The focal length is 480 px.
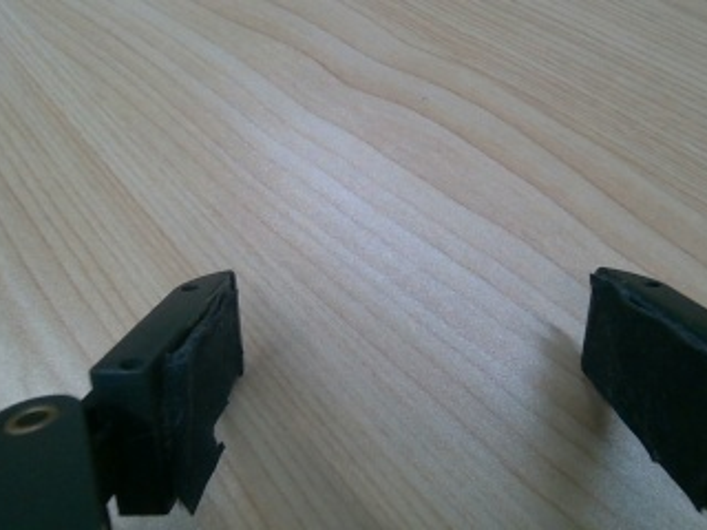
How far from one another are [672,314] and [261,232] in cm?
8.8

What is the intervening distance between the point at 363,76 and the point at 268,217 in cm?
5.8

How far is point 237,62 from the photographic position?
0.153 meters

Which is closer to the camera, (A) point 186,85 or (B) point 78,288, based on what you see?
(B) point 78,288

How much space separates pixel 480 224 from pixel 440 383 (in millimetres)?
43

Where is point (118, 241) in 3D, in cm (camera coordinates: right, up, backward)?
(-5.8, 0.6, -12.1)

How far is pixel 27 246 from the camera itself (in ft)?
0.397

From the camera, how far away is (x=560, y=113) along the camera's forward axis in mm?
139

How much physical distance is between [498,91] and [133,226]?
0.361ft

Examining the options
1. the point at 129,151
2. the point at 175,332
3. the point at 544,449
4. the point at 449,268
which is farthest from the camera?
the point at 129,151

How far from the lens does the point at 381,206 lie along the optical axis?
0.124 meters

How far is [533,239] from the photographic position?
0.118 m

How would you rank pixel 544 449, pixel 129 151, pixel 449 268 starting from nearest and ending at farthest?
pixel 544 449, pixel 449 268, pixel 129 151

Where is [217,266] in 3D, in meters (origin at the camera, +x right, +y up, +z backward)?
(-0.032, 0.000, -0.117)

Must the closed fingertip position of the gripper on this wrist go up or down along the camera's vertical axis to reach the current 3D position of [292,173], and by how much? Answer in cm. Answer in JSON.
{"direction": "up", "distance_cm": 3.1}

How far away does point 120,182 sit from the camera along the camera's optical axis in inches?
5.13

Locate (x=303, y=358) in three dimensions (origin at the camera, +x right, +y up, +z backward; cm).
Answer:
(-1.1, -2.0, -10.4)

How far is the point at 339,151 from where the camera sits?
134 millimetres

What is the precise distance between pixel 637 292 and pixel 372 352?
0.173ft

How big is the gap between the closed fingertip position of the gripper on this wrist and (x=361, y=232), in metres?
0.020

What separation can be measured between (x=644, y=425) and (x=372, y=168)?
0.086 m

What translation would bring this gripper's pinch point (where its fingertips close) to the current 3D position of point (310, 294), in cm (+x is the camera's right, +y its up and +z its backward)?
(-2.3, 0.0, 0.0)

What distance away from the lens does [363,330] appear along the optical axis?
0.353ft

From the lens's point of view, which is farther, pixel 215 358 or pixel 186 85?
pixel 186 85

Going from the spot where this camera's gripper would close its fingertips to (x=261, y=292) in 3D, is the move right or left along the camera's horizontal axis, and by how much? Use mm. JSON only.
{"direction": "left", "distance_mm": 34}

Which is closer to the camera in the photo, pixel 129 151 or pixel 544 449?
pixel 544 449

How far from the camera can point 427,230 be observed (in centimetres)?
12.0
